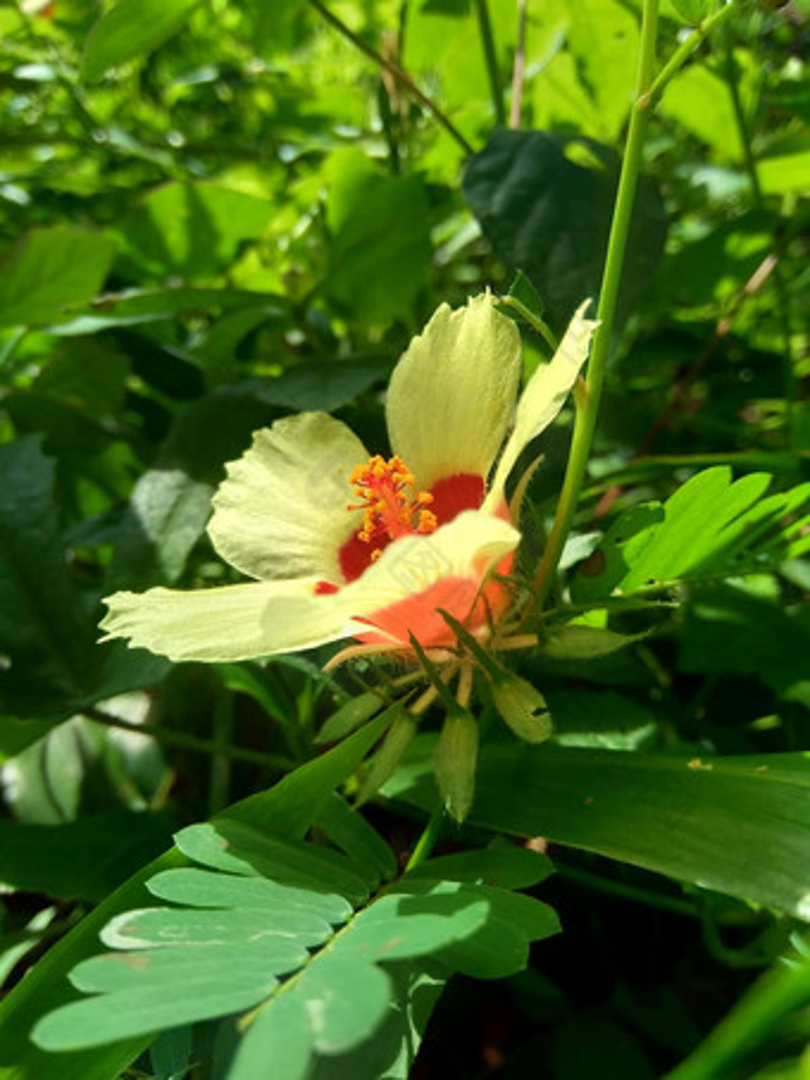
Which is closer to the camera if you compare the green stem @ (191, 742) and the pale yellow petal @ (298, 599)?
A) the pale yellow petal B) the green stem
A)
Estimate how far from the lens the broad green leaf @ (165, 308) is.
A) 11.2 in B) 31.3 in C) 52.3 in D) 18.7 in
A)
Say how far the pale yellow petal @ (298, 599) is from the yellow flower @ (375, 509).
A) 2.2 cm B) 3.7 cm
B)
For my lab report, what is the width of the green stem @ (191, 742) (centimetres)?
0.2 cm
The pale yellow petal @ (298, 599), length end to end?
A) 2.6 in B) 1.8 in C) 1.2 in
B)
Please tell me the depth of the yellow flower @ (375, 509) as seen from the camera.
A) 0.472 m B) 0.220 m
B)
